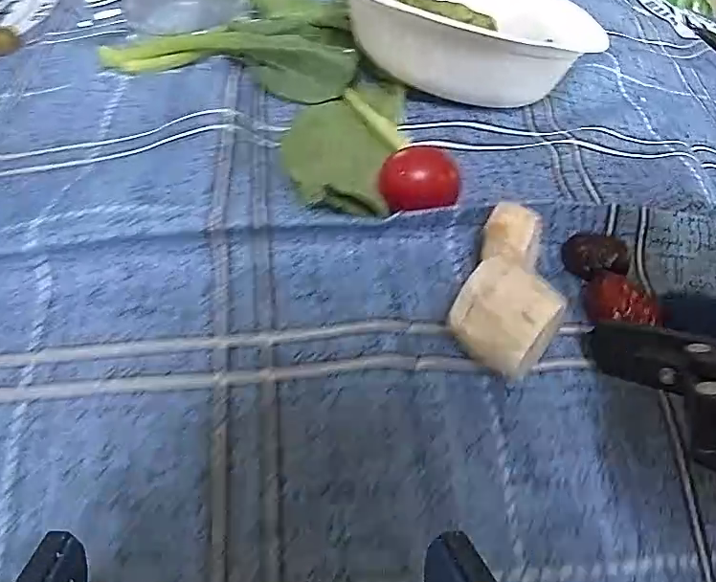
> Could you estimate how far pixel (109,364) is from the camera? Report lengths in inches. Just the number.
7.2
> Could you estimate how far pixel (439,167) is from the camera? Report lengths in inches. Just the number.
8.8
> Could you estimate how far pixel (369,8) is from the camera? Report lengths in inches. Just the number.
10.2
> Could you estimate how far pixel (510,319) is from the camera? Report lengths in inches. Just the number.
6.9
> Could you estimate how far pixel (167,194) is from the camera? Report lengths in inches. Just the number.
8.9
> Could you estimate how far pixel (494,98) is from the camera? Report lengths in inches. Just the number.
11.1
